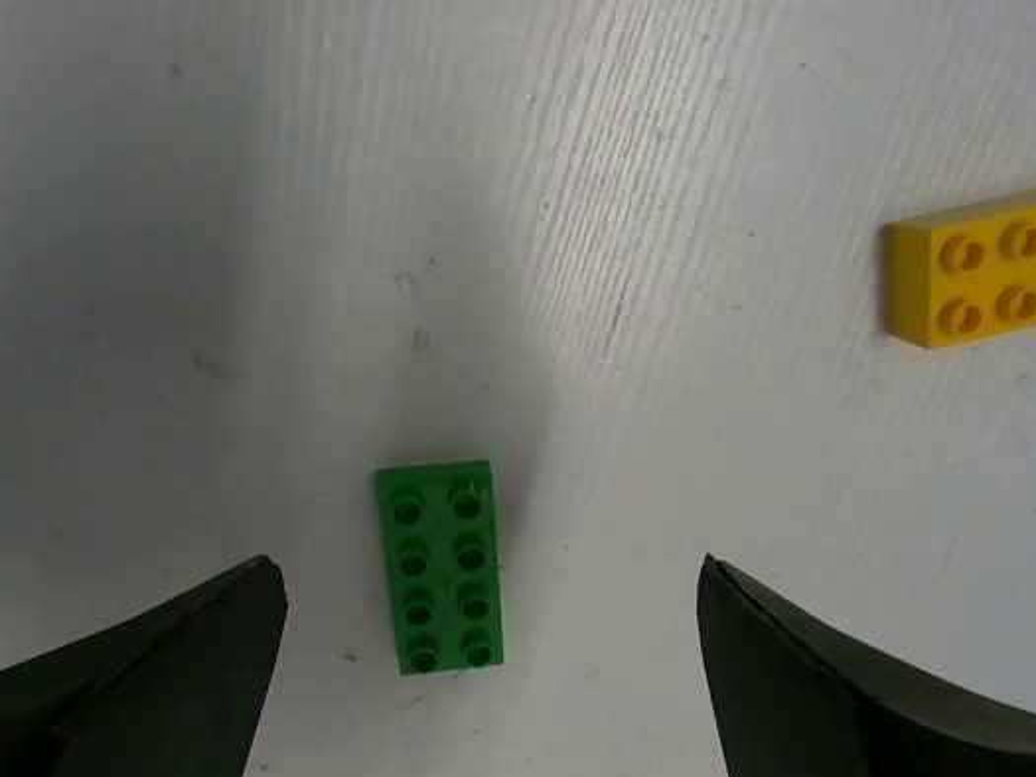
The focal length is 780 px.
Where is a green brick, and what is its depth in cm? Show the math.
Pixel: (439, 543)
Opposite edges: (387, 572), (497, 563)
Span in pixels = sqrt((497 - 387)^2 + (572 - 563)^2) = 110 px
Actual span: about 3.1 cm
Distance = focal length * actual span / span in pixels = 780 * 3.1 / 110 = 22.0 cm
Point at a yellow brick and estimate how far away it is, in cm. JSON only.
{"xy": [979, 271], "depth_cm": 19.2}
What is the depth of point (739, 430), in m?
0.22
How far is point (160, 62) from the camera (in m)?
0.17
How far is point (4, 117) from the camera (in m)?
0.17
